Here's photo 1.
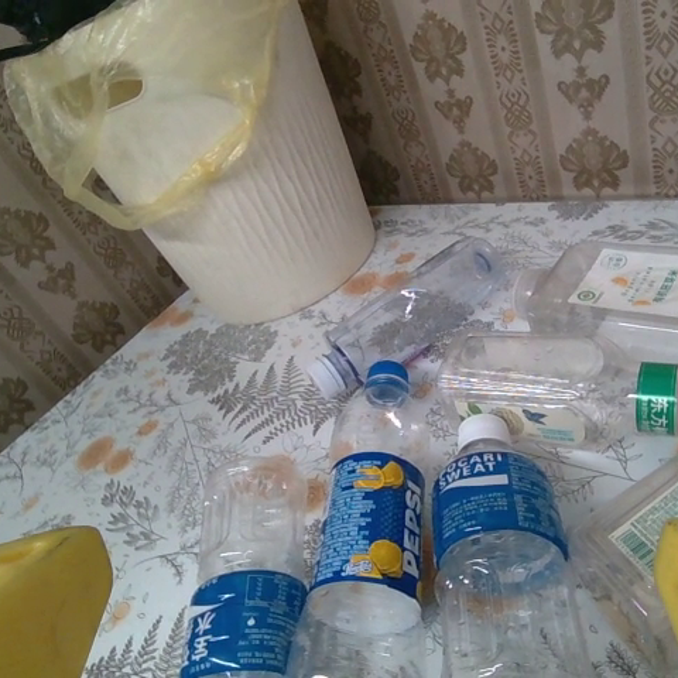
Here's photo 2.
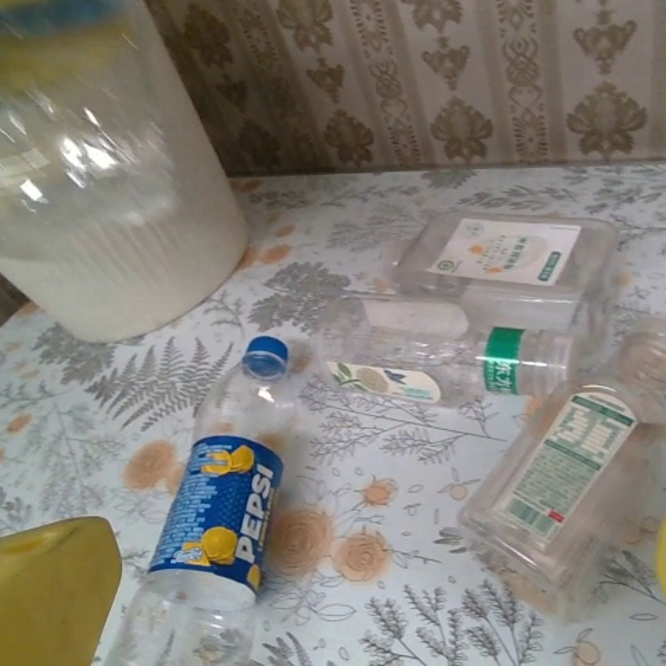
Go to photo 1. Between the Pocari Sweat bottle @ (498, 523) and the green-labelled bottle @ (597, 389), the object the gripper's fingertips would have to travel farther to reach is the green-labelled bottle.
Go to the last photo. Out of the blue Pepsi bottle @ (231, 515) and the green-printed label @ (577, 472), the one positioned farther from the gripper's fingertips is the blue Pepsi bottle.
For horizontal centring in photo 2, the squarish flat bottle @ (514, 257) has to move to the left.
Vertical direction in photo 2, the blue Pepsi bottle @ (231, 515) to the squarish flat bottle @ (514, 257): up.
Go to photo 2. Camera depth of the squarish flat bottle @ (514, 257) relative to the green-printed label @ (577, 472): farther.
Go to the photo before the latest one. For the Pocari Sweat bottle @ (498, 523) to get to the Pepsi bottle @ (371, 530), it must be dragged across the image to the left.
